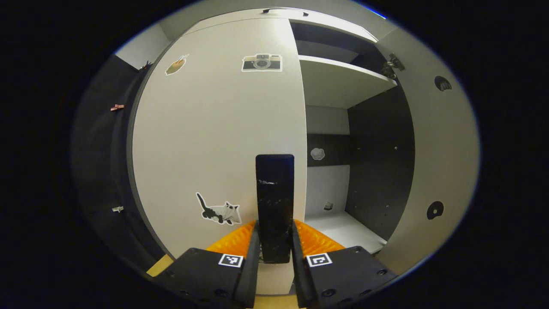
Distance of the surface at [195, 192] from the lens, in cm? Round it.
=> 14
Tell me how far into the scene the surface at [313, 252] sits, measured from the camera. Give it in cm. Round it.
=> 7
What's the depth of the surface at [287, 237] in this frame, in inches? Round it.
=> 4
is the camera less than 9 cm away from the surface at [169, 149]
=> No.
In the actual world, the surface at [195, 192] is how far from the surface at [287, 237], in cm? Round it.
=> 12
